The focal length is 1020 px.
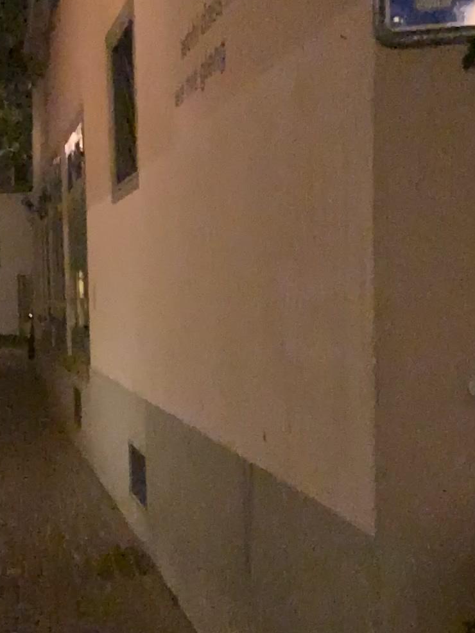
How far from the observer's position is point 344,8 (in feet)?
9.55

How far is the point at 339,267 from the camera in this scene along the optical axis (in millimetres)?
2974

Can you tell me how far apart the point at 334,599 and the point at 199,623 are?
1.36 metres

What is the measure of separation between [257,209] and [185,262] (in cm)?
106

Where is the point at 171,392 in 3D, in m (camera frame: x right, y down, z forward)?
(-0.31, 0.35, 4.73)

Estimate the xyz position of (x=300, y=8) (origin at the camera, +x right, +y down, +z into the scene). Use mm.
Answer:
(186, -912, 3057)

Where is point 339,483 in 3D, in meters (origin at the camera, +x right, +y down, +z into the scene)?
(0.30, 0.49, 3.03)

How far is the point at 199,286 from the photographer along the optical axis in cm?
419

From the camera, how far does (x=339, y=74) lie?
2943 mm

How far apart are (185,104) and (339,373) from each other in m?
1.77

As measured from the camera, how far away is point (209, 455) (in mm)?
4141

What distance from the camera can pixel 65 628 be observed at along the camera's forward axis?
14.9 feet

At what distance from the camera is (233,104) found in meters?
3.55

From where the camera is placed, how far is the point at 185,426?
448cm

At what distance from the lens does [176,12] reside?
4.38 metres
